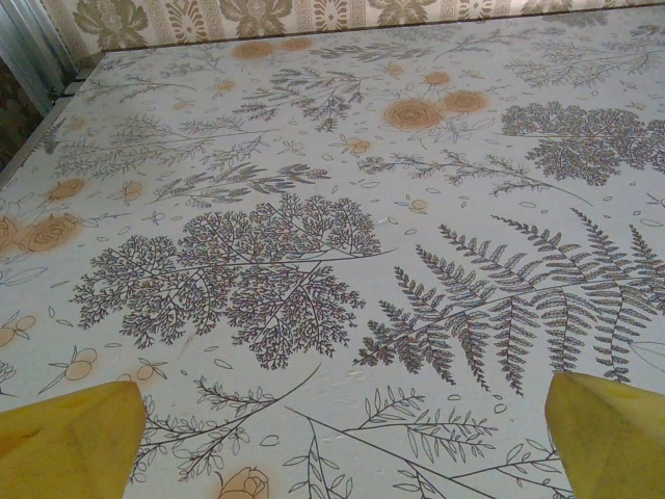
Given the spot at pixel column 431, row 404 and the spot at pixel column 626, row 71, return the one closer to the camera.
the spot at pixel column 431, row 404

What distance is the spot at pixel column 525, row 136 from the camera at, in centimetres?
26.2 cm

Give me the range from the camera to the spot at pixel column 194, row 250. (Unit: centimetres)
21.6 cm

How far off is the spot at pixel column 152, row 440 from whoever took this picture, in centimetres?
15.3 cm

I'd like to know the distance between the spot at pixel column 194, row 250 and the spot at pixel column 318, row 255. (Unit: centimetres)
6.7 cm

farther from camera: the spot at pixel column 318, row 255 or the spot at pixel column 173, row 22?
the spot at pixel column 173, row 22

Estimate how far the spot at pixel column 431, row 404 lies from the spot at pixel column 152, row 440 in the physical scene. (Unit: centimetres)
10.8 cm

What is the distance between the spot at pixel column 525, row 136 and the spot at pixel column 173, row 22, measured point to point, in centimetres?
34.8 cm

